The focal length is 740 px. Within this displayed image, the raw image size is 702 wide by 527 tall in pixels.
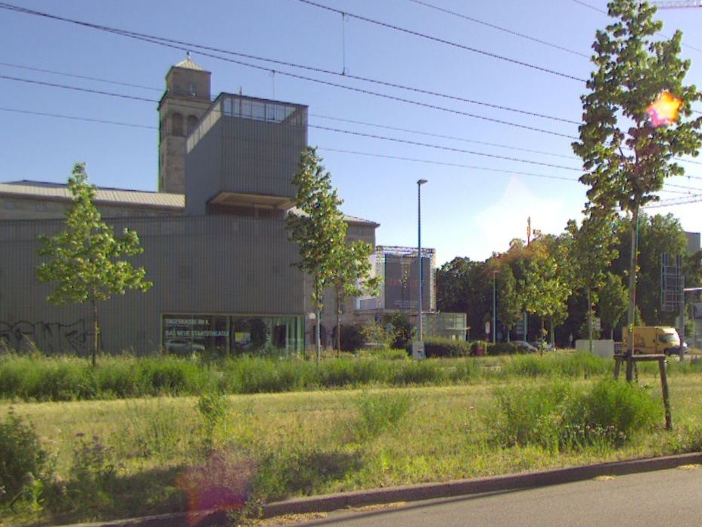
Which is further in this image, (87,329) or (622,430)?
(87,329)

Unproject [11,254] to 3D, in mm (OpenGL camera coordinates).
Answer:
(-15233, 306, -34966)

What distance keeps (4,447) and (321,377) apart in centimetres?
1188

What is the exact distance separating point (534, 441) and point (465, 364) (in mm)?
11878

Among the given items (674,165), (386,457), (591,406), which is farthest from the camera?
(674,165)

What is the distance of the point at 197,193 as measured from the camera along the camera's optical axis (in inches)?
1704

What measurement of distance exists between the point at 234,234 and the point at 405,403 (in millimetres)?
28432

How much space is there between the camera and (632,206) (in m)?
10.3

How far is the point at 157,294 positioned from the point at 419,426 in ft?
97.3

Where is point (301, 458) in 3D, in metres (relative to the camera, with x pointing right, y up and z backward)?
(-0.47, -1.81, -7.09)

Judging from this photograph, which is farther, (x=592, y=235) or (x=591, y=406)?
(x=592, y=235)

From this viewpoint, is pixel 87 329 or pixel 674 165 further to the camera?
pixel 87 329

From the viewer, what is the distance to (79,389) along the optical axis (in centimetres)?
1506

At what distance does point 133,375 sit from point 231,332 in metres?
22.9

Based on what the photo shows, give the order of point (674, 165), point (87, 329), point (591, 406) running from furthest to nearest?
1. point (87, 329)
2. point (674, 165)
3. point (591, 406)

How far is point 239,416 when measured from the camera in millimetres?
9748

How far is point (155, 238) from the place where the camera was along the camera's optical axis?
37.5 meters

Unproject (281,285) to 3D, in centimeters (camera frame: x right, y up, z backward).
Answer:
(-363, -117, -3976)

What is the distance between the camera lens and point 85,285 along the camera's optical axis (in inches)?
1418

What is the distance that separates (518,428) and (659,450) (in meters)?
1.81

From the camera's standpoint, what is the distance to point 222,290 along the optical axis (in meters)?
38.6

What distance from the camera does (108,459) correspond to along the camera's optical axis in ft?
23.5

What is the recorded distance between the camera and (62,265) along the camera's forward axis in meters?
30.5
